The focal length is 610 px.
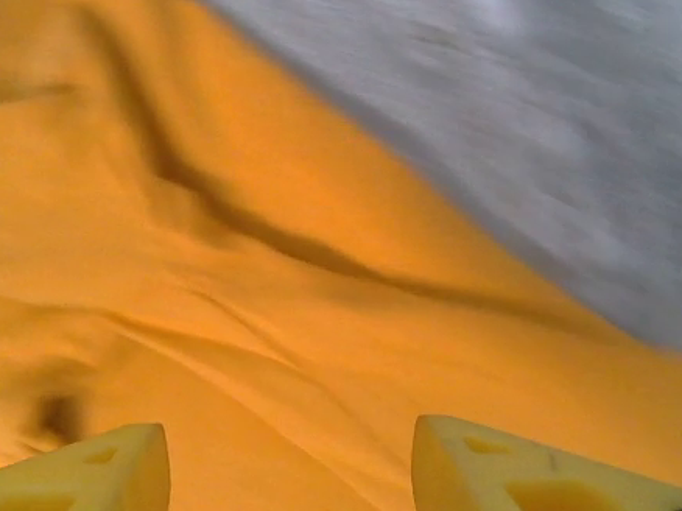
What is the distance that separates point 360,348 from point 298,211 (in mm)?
50

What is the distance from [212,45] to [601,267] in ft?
0.514

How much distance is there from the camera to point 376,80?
22.0 centimetres

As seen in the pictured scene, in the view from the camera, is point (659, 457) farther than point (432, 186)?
No

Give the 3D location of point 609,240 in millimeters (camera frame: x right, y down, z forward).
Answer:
(86, -5, 203)

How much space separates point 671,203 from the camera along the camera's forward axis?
7.91 inches

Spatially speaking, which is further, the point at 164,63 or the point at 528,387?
the point at 164,63

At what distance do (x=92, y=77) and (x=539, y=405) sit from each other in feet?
0.609

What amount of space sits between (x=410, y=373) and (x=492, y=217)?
60 millimetres

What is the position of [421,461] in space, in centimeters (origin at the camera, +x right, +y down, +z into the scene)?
(1.2, 3.0, 9.3)

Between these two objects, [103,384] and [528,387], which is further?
[103,384]

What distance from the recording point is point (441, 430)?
3.45 inches

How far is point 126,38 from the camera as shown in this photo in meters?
0.218

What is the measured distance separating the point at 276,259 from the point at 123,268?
0.179 ft

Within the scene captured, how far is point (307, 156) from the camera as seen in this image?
0.209m

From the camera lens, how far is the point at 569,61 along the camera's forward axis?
21.0 cm

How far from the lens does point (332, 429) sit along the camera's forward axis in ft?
0.642

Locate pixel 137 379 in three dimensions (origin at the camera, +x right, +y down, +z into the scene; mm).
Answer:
(-74, 45, 217)

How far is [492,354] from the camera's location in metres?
0.188

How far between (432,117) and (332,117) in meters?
0.035

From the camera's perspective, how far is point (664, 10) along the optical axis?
0.206 metres
